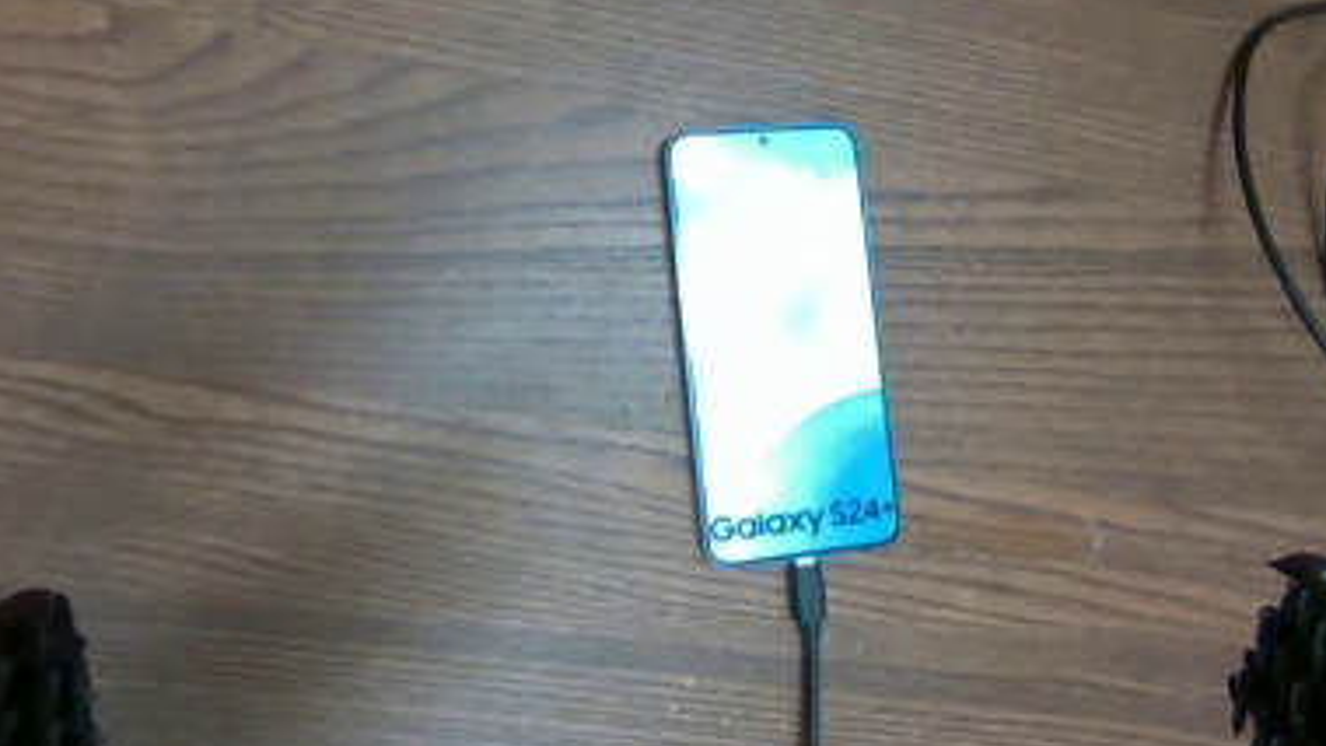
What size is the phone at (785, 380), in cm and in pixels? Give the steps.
True size ≈ 15.7 cm
Edge pixels: (758, 127), (804, 556)
Size in the image = √((804 − 758)² + (556 − 127)²) = 431 px
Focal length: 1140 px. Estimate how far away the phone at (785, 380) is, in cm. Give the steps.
Distance = focal length × true size / size in the image = 1140 × 15.7 / 431 = 41.5 cm
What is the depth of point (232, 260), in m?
0.39
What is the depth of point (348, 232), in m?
0.40
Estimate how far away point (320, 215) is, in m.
0.40
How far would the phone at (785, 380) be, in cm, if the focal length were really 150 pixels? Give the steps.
Distance = focal length × true size / size in the image = 150 × 15.7 / 431 = 5.5 cm
